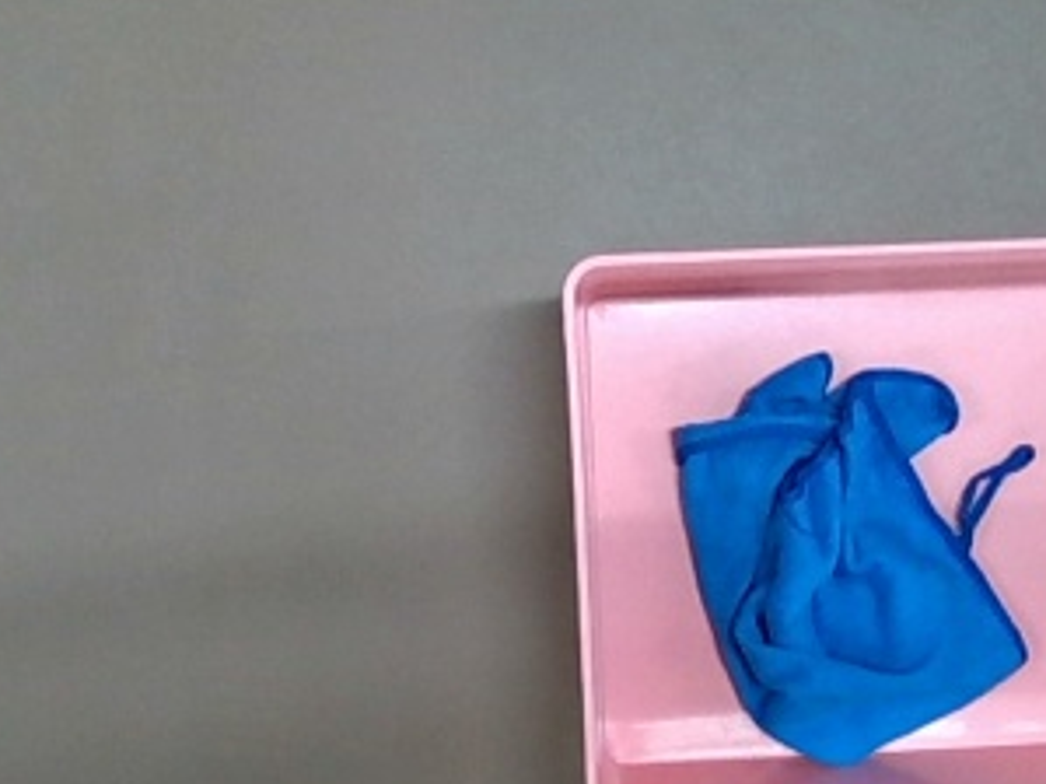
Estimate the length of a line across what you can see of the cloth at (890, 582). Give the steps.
True size ≈ 16.9 cm
Opposite edges: (777, 371), (957, 707)
Apparent size = √((957 − 777)² + (707 − 371)²) = 381 px
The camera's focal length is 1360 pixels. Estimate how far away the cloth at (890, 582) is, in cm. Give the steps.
Depth = focal length × true size / apparent size = 1360 × 16.9 / 381 = 60.3 cm
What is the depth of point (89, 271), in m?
0.59
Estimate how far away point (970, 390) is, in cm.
60.4
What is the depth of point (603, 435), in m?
0.61
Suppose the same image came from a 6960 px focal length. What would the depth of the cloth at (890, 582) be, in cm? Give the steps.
Depth = focal length × true size / apparent size = 6960 × 16.9 / 381 = 308.7 cm
